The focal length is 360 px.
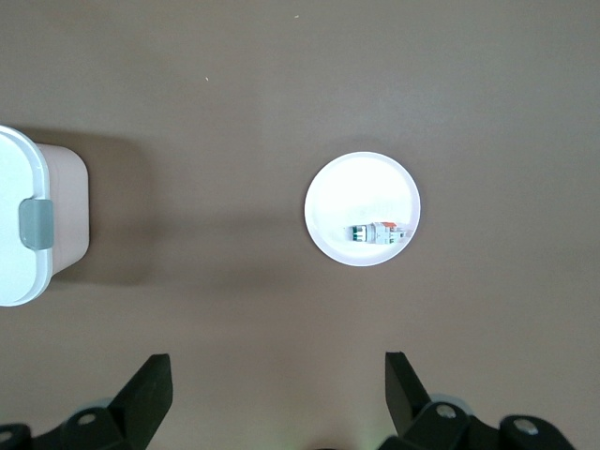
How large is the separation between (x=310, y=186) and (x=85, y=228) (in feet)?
1.245

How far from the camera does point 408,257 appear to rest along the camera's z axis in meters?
0.608

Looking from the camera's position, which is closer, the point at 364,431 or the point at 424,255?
the point at 424,255

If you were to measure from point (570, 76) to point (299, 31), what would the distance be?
42.1 cm

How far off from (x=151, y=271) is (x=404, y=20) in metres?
0.577

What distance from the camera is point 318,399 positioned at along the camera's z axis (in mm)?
661

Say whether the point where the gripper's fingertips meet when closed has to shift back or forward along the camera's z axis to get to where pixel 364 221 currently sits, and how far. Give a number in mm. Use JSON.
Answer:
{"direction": "forward", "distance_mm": 432}

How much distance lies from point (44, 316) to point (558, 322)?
90.8cm

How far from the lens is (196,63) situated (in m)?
0.565

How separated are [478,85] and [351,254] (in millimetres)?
330

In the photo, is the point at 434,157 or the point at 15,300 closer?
the point at 15,300

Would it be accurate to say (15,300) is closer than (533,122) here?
Yes

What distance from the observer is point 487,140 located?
1.874ft

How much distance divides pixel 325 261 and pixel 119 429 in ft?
1.688

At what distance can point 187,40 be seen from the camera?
0.559 meters

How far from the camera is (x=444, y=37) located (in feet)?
1.794

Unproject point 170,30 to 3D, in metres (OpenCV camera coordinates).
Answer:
(-0.205, -0.304, 0.558)

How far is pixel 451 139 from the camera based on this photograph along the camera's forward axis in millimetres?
573

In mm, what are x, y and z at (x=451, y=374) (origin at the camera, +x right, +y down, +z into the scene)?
(267, 264, 643)

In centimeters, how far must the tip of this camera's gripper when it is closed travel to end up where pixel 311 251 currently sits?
45.0

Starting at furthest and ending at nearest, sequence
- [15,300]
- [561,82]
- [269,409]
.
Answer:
[269,409] → [561,82] → [15,300]

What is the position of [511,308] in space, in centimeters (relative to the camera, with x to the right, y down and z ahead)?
(36.0, 14.2, 61.9)

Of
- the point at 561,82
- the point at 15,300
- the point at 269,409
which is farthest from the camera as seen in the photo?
the point at 269,409

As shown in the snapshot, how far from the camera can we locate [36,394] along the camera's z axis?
0.677 meters

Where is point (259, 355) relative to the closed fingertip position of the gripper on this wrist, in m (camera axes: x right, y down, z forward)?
(-0.066, 0.172, 0.485)

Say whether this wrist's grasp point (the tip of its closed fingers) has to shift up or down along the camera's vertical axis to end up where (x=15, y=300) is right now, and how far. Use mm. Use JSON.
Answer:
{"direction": "down", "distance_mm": 37}

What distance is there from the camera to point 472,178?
1.911 feet
